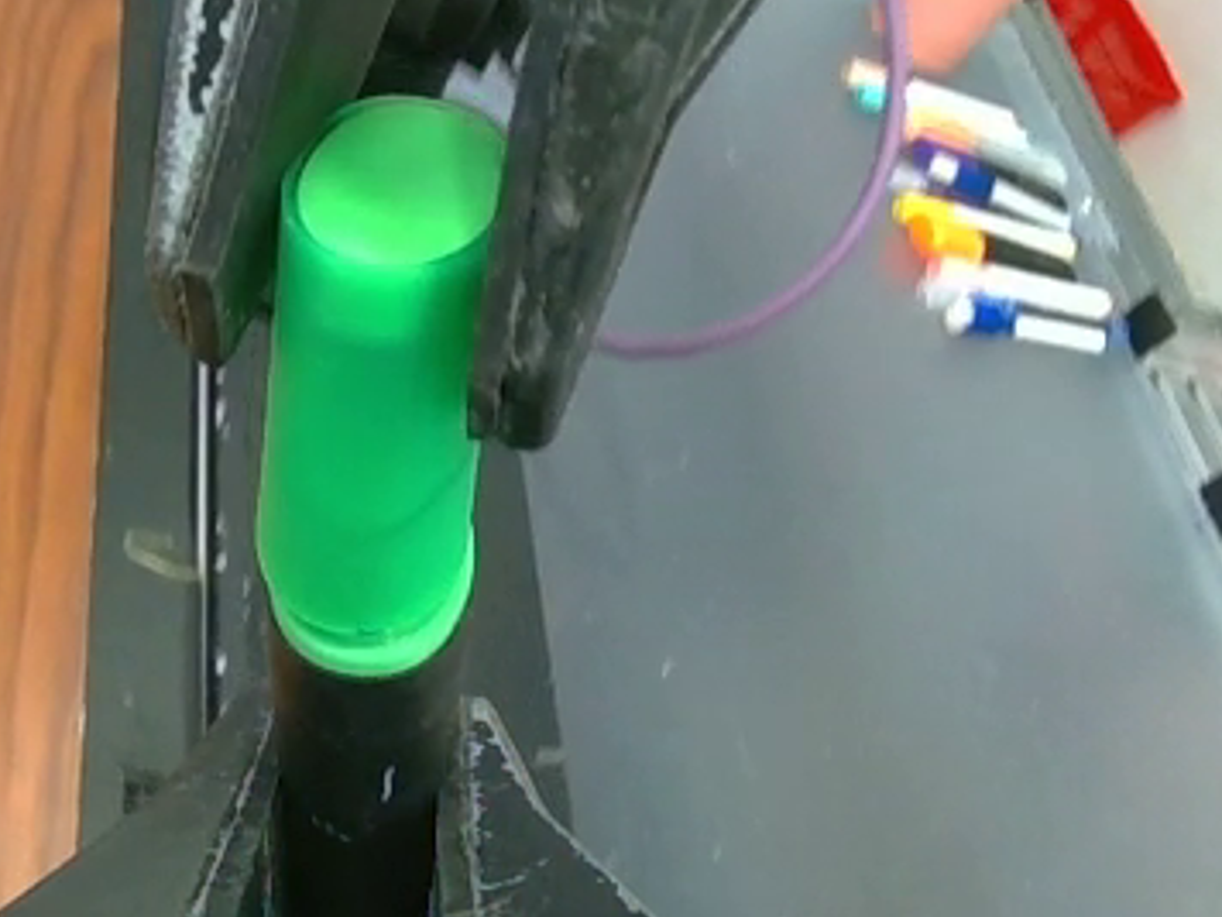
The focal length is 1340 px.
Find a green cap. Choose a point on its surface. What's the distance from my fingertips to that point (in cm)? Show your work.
Where the fingertips would meet: pixel (366, 717), depth ≈ 14.8 cm
Green cap: pixel (369, 475), depth ≈ 9.0 cm
Forward = object depth - fingertip depth = 9.0 - 14.8 = -5.8 cm
Right of the fingertips ≈ 0.3 cm
Down from the fingertips ≈ -2.6 cm
Distance = √(forward² + right² + down²) = √((-5.8)² + 0.3² + (-2.6)²) = 6.4 cm
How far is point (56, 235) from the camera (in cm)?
45.5
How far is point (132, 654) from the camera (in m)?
0.385
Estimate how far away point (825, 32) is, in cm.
76.3
